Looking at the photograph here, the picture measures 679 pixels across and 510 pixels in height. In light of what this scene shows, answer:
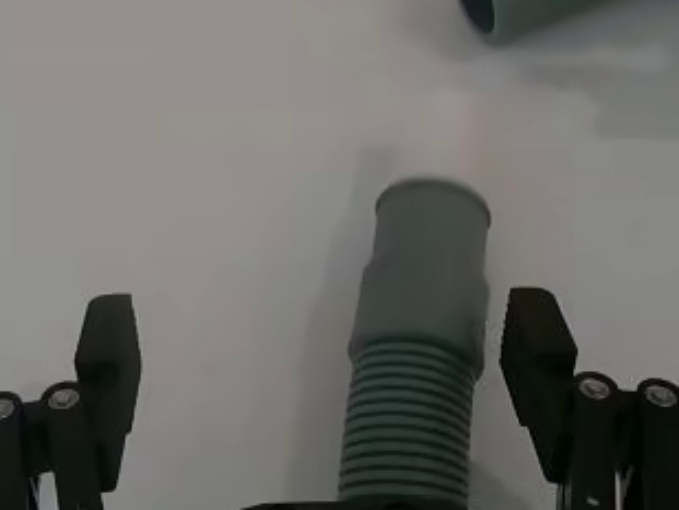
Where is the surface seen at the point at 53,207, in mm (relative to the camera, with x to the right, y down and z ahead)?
(-62, -10, 184)

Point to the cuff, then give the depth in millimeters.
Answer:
(436, 249), 167 millimeters

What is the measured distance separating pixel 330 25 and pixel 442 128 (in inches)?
1.69

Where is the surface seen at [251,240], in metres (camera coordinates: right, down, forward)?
(-0.019, -0.003, 0.183)

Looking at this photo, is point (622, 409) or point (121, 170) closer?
point (622, 409)

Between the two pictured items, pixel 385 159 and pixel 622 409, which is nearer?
pixel 622 409

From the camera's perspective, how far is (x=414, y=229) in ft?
0.554

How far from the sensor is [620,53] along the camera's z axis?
0.733 feet

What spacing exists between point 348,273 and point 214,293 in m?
0.028

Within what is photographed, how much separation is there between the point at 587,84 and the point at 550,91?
10 millimetres

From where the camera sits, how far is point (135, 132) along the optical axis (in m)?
0.196

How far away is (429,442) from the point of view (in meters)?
0.148

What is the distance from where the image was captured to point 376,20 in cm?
22.3

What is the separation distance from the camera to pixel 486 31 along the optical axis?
22.1cm

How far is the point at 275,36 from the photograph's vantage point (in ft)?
0.712

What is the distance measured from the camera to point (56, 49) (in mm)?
209

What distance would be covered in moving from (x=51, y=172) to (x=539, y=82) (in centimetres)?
11.9
